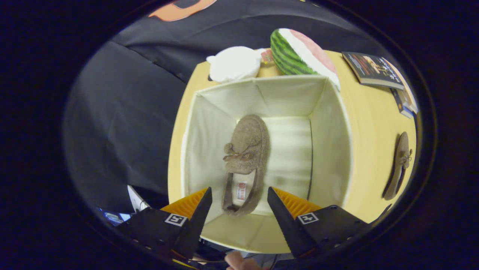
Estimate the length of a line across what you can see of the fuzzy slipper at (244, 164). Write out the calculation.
Actual span ≈ 7.9 cm
Opposite edges: (226, 163), (265, 167)
Apparent span = √((265 - 226)² + (167 - 163)²) = 39 px
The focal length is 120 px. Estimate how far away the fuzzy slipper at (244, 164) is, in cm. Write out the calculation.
Distance = focal length · actual span / apparent span = 120 · 7.9 / 39 = 24.3 cm
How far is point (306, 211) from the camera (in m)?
0.074
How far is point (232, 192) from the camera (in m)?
0.267
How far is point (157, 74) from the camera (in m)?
0.523
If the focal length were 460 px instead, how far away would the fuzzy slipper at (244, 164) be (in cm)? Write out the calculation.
Distance = focal length · actual span / apparent span = 460 · 7.9 / 39 = 93.2 cm
